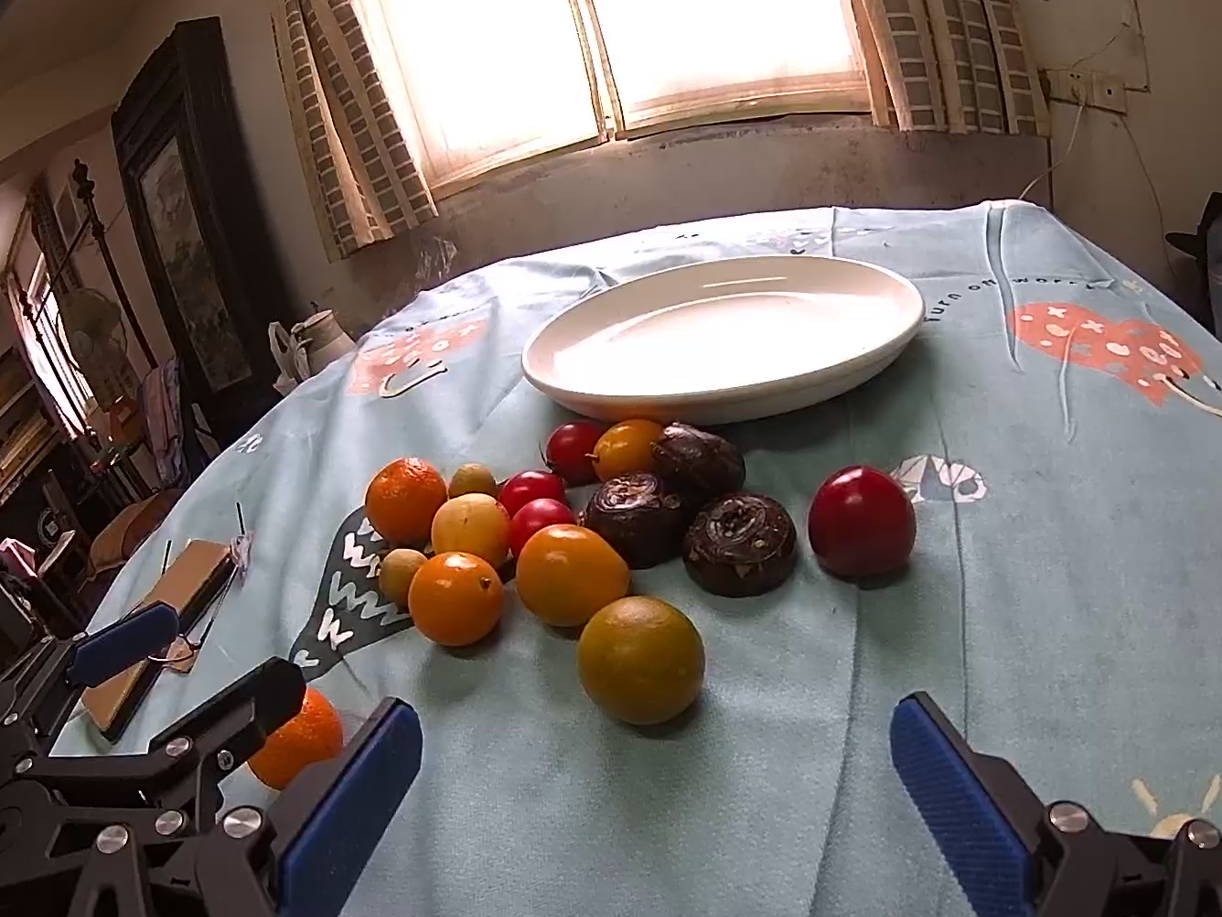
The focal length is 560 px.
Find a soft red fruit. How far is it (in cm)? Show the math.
Position in the image: (862, 518)
Endpoints: (850, 466), (870, 574)
Span in the image = √((870 − 850)² + (574 − 466)²) = 110 px
True span ≈ 3.8 cm
Depth = focal length × true span / span in the image = 560 × 3.8 / 110 = 19.3 cm
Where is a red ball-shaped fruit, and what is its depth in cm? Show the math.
Position in the image: (567, 452)
Endpoints: (566, 482), (578, 420)
Span in the image = √((578 − 566)² + (482 − 420)²) = 63 px
True span ≈ 3.1 cm
Depth = focal length × true span / span in the image = 560 × 3.1 / 63 = 27.6 cm
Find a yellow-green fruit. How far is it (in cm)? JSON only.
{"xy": [394, 576], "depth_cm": 23.1}
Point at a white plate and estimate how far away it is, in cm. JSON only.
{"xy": [745, 337], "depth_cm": 35.3}
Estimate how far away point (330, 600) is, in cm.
25.4
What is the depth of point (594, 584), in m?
0.196
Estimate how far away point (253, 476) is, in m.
0.395
